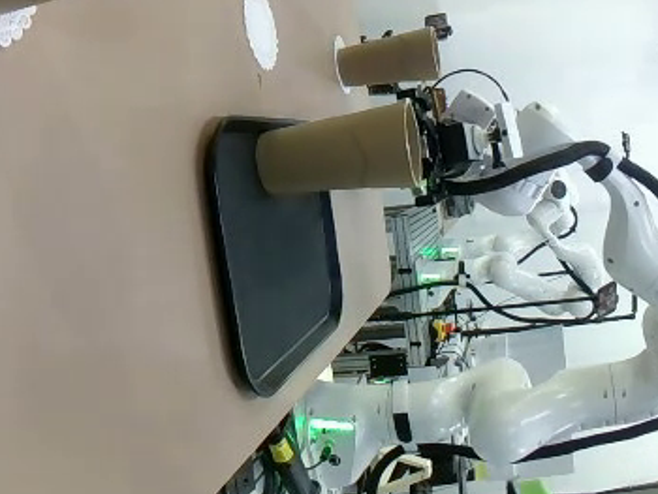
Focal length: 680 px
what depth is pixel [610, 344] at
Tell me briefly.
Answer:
About 3.54 m.
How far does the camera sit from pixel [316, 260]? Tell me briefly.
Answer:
Close to 0.90 m.
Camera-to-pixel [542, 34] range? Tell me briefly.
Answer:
Close to 3.51 m.
